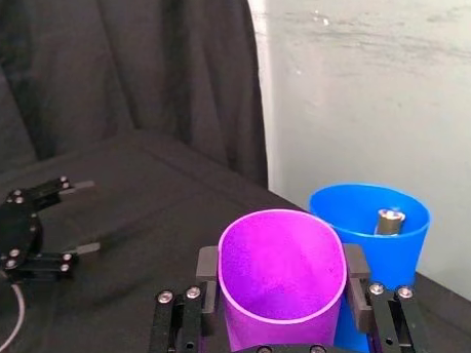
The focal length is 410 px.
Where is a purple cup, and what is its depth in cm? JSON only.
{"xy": [282, 272], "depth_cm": 17.5}
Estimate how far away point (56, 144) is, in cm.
79.9
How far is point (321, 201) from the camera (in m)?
0.233
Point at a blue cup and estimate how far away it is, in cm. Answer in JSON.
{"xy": [348, 206], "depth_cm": 24.2}
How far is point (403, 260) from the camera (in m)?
0.191
